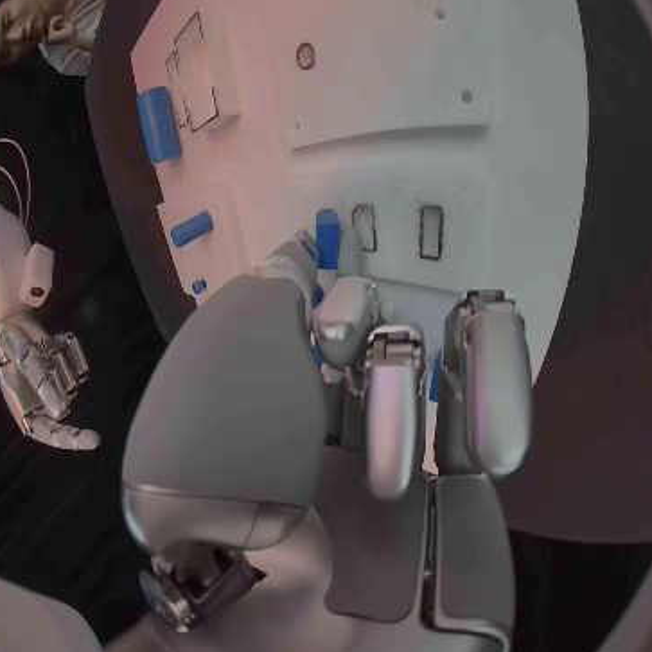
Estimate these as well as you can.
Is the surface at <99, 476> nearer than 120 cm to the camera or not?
yes

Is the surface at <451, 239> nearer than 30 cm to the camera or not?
yes

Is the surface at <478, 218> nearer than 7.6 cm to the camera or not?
no

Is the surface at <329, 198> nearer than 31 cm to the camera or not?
yes

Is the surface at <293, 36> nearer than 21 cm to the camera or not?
yes

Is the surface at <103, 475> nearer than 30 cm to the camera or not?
no

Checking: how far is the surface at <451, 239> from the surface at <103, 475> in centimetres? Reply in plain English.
Somewhere around 111.6 cm.

